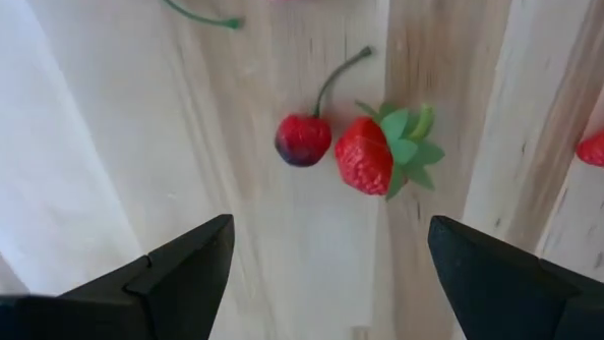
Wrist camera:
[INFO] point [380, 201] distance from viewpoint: 6.6 inches
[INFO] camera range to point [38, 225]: 7.5 inches
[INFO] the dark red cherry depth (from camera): 5.3 inches
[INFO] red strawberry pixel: [368, 156]
